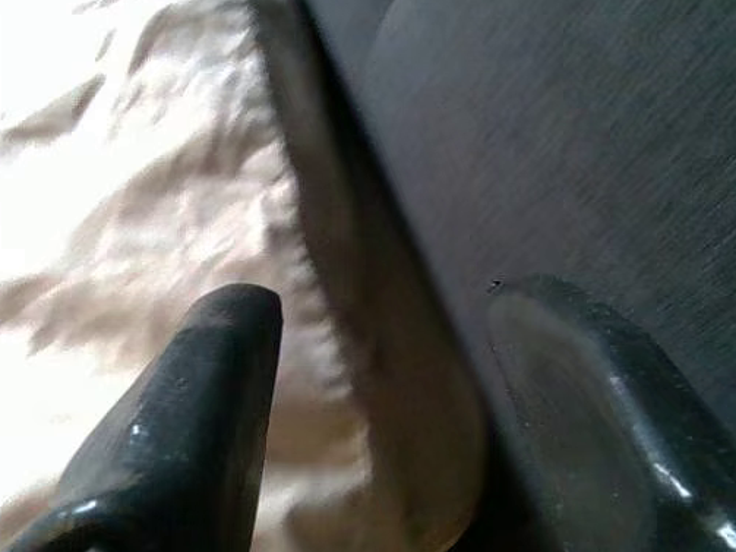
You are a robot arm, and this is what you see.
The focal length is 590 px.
> which is deeper the point at (212, 16) or the point at (591, 188)
Answer in a sentence.
Given the point at (212, 16) and the point at (591, 188), the farther one from the lens is the point at (212, 16).
